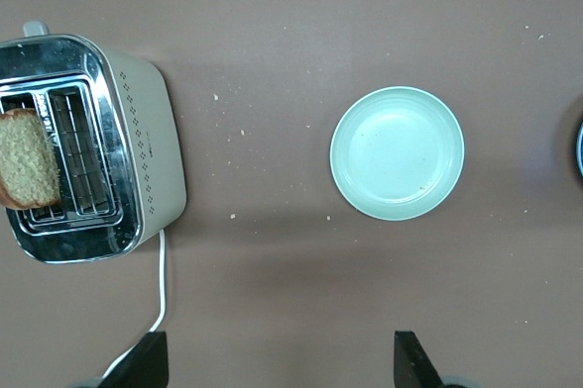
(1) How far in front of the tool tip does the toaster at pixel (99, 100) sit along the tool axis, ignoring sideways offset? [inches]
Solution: 9.8 inches.
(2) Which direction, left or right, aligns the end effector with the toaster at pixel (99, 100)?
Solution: Left.
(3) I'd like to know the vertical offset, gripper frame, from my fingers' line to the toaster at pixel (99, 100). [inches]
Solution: Up by 5.5 inches.
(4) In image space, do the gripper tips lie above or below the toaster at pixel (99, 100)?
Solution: Below.
